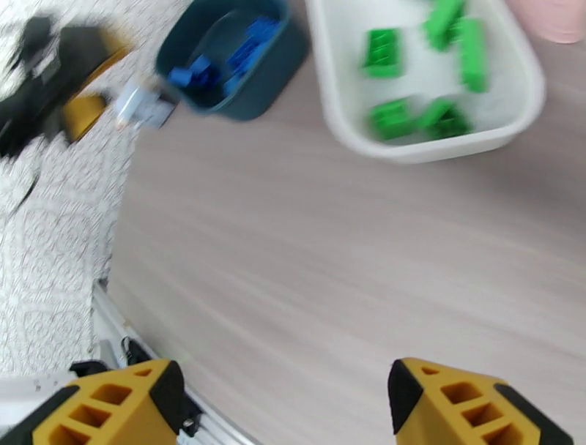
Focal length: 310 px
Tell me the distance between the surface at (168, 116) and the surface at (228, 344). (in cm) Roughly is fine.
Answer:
As the crow flies, the surface at (168, 116) to the surface at (228, 344) is 35 centimeters.
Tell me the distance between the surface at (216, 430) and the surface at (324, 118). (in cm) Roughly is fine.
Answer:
As the crow flies, the surface at (216, 430) to the surface at (324, 118) is 41 centimeters.
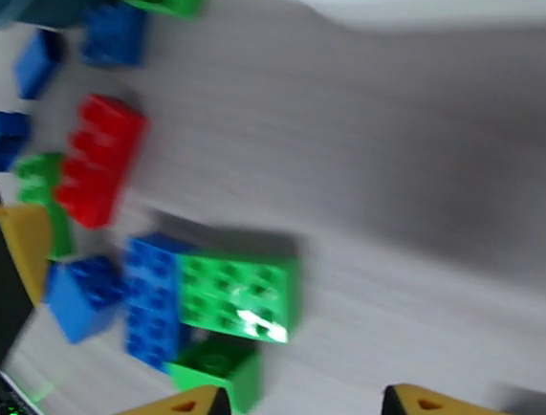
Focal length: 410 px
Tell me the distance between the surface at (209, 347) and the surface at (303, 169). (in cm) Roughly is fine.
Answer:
As the crow flies, the surface at (209, 347) to the surface at (303, 169) is 9 centimeters.
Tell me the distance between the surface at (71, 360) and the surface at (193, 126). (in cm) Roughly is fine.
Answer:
As the crow flies, the surface at (71, 360) to the surface at (193, 126) is 20 centimeters.
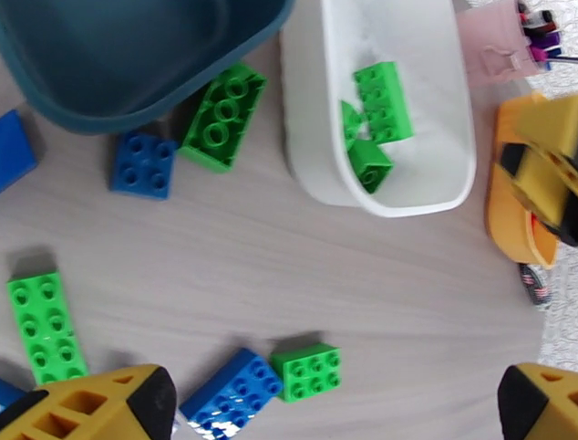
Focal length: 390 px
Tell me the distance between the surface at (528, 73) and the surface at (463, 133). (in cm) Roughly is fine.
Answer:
As the crow flies, the surface at (528, 73) to the surface at (463, 133) is 12 centimeters.
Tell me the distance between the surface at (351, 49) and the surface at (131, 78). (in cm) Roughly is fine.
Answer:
As the crow flies, the surface at (351, 49) to the surface at (131, 78) is 19 centimeters.
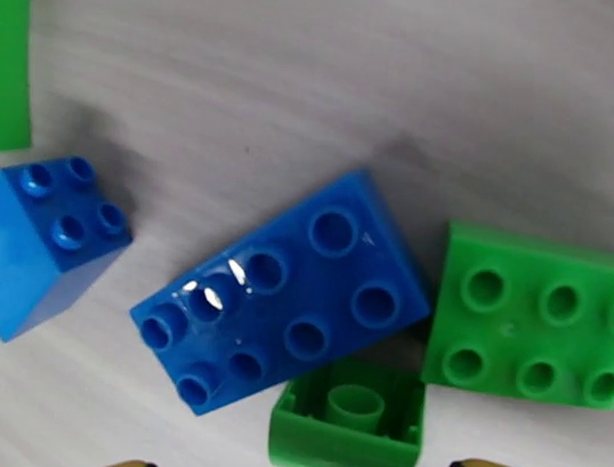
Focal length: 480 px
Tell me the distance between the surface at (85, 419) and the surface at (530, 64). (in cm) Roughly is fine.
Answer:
As the crow flies, the surface at (85, 419) to the surface at (530, 64) is 18 centimeters.
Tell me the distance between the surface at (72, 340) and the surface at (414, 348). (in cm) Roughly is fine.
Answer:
As the crow flies, the surface at (72, 340) to the surface at (414, 348) is 11 centimeters.
